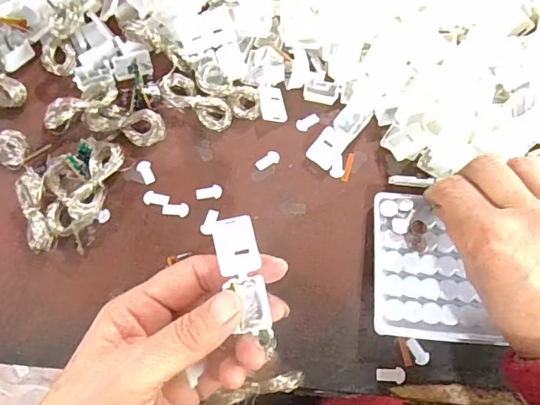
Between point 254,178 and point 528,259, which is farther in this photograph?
point 254,178

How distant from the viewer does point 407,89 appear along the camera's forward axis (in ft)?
1.146

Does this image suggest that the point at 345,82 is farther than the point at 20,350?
Yes

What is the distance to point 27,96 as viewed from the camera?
354 millimetres

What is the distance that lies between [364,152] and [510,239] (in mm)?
135

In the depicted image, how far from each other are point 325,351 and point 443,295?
0.274ft

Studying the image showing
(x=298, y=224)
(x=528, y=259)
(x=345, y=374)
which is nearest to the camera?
(x=528, y=259)

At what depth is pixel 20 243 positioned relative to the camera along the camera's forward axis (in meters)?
0.323

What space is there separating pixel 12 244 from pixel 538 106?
0.380 m

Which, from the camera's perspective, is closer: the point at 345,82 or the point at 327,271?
the point at 327,271

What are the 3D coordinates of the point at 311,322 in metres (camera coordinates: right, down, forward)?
(0.027, 0.078, 0.311)

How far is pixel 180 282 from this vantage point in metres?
0.240

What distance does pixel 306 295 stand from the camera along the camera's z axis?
0.317m

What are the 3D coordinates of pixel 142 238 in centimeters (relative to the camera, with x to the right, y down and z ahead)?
(-8.7, 2.4, 32.7)

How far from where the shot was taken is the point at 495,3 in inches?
14.11

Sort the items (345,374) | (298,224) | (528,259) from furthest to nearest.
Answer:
(298,224) → (345,374) → (528,259)

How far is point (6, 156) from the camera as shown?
335 mm

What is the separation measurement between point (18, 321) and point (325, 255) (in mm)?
205

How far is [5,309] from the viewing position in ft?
1.023

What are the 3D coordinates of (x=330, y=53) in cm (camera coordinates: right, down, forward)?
(4.5, -11.1, 35.5)

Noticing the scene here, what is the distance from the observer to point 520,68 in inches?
13.84

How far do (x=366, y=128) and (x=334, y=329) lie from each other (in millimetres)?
147

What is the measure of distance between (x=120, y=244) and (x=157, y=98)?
0.360ft
